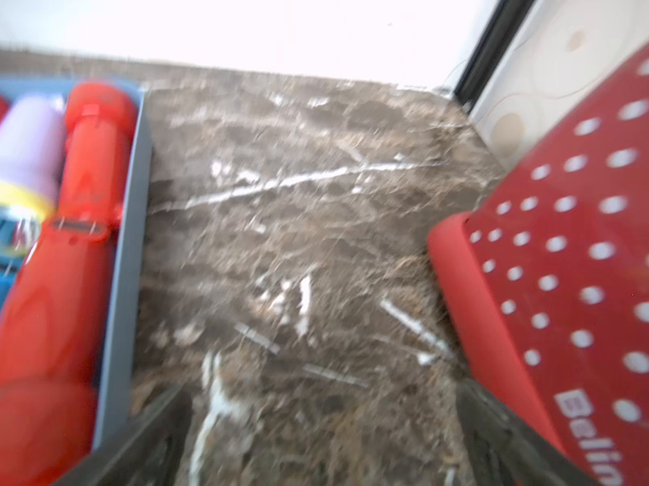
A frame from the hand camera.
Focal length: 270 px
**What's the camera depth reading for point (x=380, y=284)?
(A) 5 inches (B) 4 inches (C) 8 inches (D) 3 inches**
(C) 8 inches

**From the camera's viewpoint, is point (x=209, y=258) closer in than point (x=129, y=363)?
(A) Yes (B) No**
(B) No

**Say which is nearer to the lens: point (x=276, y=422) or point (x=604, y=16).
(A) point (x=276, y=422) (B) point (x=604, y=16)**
(A) point (x=276, y=422)

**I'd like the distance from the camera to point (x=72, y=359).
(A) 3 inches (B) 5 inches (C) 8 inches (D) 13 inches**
(B) 5 inches

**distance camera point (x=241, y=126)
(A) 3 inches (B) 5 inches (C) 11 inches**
(C) 11 inches

